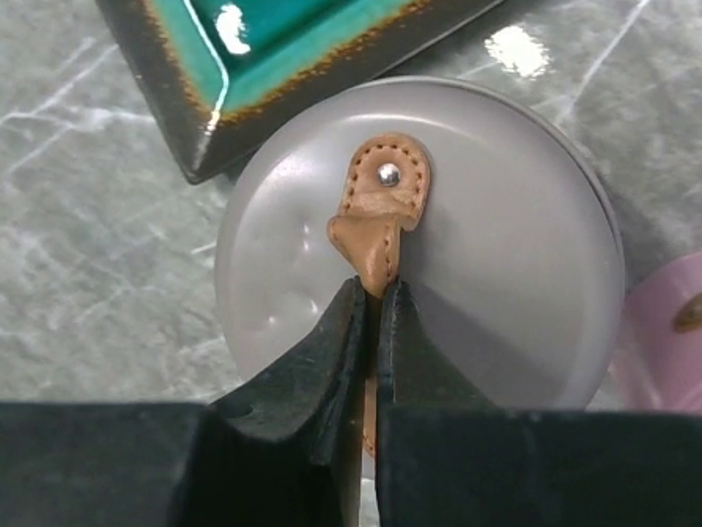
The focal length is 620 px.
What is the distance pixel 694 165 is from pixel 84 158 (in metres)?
0.340

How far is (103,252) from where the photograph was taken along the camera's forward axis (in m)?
0.393

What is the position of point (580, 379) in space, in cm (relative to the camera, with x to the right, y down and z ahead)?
(5.4, 2.7, 14.3)

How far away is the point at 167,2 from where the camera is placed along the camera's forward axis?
32.8 cm

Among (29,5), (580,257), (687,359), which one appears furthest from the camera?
(29,5)

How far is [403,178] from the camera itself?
0.141 meters

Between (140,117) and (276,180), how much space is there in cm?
24.4

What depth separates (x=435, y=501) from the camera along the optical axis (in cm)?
3.1

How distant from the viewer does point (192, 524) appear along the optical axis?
0.035 m

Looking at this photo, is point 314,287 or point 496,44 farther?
point 496,44

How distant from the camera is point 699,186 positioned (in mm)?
267

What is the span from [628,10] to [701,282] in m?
0.127

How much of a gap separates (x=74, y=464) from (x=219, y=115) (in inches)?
12.28

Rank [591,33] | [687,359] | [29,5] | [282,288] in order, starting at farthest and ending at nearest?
1. [29,5]
2. [591,33]
3. [687,359]
4. [282,288]

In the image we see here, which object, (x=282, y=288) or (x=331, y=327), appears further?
(x=282, y=288)

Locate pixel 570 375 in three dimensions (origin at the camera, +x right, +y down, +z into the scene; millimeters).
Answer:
(51, 26, 143)

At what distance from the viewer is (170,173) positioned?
0.365 metres

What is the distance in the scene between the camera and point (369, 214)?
0.460 feet

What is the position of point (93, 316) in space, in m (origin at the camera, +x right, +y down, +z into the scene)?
(-0.161, 0.033, 0.406)

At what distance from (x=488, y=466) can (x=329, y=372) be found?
2.35 inches

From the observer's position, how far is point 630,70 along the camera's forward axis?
10.53 inches

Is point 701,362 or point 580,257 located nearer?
point 580,257

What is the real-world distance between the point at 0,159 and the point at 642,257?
0.389 m
